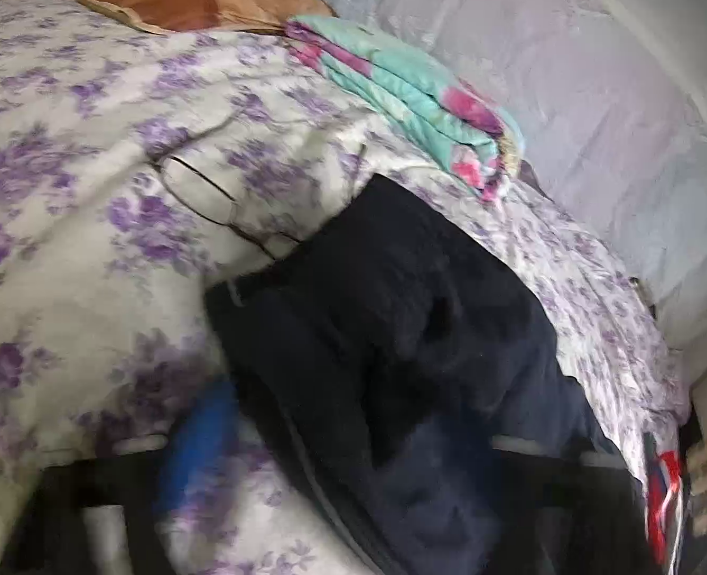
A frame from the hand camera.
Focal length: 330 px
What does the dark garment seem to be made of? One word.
Fabric
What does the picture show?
A dark garment with a pair of glasses beside it lies on a bed with a purple floral sheet, with a folded teal and pink cloth near a pale wall.
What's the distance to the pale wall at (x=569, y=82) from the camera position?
21.3in
